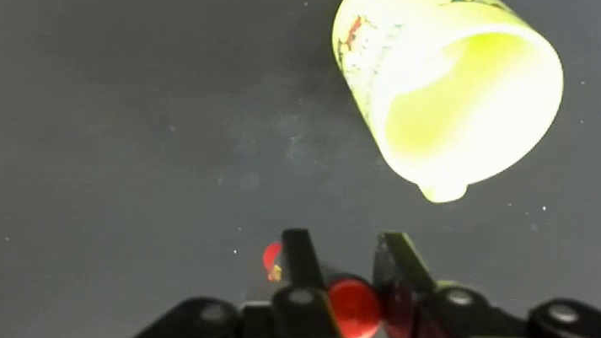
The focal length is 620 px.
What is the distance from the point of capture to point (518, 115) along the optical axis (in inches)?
12.51

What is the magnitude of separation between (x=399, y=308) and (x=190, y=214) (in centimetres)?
29.5

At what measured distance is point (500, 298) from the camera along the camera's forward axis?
21.76 inches

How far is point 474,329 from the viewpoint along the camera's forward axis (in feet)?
0.389

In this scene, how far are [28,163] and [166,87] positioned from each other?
0.103 m

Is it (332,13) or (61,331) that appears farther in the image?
(61,331)

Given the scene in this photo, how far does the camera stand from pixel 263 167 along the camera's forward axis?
415 millimetres

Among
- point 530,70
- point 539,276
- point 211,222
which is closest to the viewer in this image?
point 530,70

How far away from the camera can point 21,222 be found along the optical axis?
401 millimetres

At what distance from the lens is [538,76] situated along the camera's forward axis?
0.301 m

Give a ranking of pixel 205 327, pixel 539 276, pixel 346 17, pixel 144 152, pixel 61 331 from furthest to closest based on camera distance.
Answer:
pixel 539 276, pixel 61 331, pixel 144 152, pixel 346 17, pixel 205 327

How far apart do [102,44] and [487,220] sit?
31.2cm

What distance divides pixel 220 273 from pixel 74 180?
5.34 inches

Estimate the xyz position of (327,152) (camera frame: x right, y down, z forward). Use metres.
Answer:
(0.017, -0.010, 0.418)

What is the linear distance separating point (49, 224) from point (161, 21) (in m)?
0.165

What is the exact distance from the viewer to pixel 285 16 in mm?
355

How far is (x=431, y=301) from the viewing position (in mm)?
131

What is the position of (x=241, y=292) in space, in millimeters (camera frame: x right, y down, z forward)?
(-47, 98, 484)

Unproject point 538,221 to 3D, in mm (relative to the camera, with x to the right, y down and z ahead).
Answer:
(183, 41, 501)

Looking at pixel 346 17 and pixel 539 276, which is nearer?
pixel 346 17

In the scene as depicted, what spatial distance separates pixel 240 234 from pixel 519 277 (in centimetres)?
24.9

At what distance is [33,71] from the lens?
341mm

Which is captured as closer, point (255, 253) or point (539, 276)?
point (255, 253)
